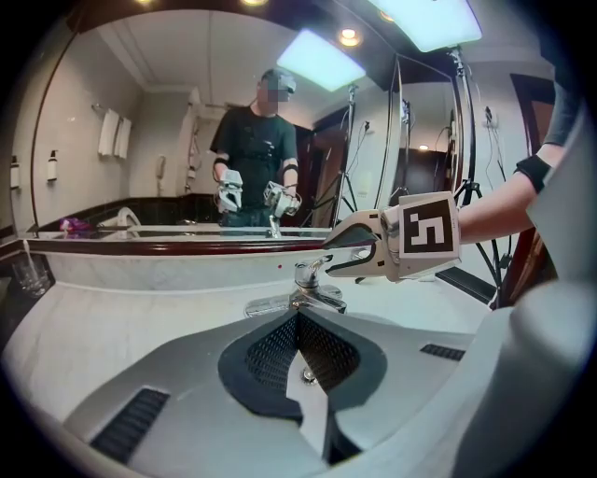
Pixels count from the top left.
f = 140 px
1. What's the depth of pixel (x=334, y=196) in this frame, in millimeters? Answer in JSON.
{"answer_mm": 816}
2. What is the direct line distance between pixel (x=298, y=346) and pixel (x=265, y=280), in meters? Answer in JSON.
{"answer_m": 0.297}
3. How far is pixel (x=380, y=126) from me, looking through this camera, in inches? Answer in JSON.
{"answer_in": 30.6}
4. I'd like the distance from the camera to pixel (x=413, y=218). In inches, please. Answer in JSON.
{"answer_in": 5.2}
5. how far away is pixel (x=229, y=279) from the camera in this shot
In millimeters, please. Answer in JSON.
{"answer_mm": 325}
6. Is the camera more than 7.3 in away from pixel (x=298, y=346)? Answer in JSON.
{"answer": false}
